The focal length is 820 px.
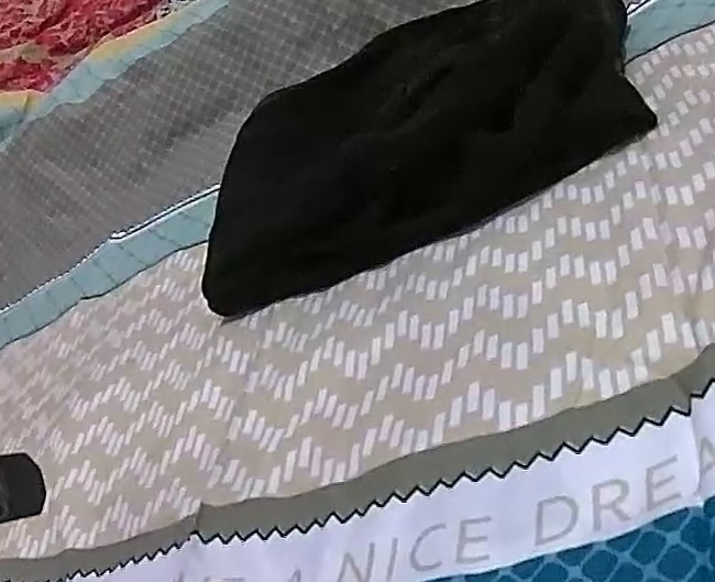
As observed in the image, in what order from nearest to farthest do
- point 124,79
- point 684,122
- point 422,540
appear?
point 422,540
point 684,122
point 124,79

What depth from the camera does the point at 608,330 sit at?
0.32m

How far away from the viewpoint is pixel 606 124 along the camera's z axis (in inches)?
16.22

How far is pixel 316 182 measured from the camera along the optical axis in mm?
434

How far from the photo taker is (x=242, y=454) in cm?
38.4

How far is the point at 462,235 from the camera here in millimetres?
436

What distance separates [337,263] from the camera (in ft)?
1.49

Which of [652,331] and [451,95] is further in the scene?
[451,95]

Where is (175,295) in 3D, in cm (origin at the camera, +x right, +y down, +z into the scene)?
(-12.6, 0.1, 56.2)

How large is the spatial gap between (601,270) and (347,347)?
0.13 metres

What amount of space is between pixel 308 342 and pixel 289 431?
2.50 inches

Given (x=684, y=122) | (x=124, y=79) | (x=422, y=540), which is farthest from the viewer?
(x=124, y=79)

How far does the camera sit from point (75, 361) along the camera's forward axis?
1.917ft

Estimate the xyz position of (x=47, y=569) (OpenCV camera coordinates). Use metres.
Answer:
(-0.168, 0.137, 0.395)

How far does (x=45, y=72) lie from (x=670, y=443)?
2.986ft

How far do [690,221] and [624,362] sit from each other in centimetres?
8.7

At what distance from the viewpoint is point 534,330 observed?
347 mm

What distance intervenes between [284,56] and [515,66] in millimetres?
292

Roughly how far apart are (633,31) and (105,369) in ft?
1.35

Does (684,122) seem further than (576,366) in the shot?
Yes

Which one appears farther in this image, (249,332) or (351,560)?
(249,332)

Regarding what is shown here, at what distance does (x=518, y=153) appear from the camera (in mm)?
414

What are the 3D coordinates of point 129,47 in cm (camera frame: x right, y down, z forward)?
(-22.6, -23.5, 75.6)
